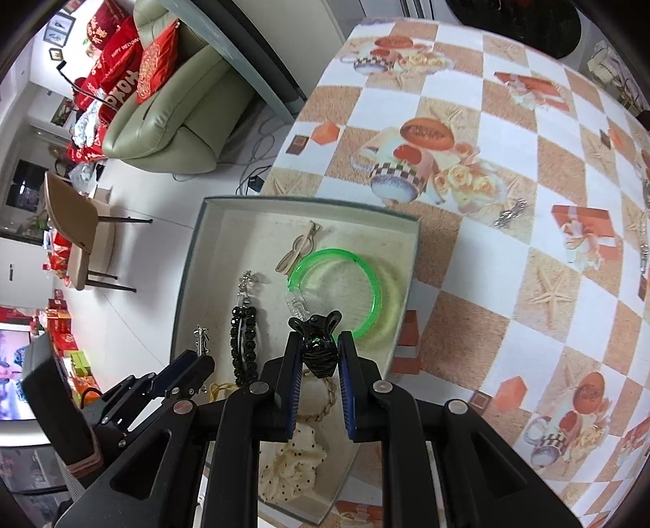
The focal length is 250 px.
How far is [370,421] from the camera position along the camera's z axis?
65 mm

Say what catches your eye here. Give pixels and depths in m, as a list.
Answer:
- bench [507, 284]: 0.157 m

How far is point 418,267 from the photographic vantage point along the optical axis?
186mm

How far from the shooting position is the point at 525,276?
15.0 centimetres

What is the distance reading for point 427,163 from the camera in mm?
190

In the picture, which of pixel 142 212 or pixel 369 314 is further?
pixel 142 212

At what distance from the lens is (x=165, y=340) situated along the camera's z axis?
1.104 meters

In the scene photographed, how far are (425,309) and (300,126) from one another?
22.8 centimetres

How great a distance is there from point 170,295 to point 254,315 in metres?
1.131

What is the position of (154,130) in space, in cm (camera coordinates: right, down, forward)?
(-50.7, -45.8, 55.2)

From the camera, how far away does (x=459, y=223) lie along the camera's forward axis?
176 millimetres

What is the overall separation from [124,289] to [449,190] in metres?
1.649

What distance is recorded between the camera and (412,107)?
19.8 cm

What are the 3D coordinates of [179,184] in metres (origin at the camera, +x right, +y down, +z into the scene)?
(-0.782, -0.528, 1.186)

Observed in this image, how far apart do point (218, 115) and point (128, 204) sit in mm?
1311

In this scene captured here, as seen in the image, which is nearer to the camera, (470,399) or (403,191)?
(470,399)

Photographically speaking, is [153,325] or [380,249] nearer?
[380,249]

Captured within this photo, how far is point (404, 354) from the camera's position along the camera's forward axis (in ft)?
0.598
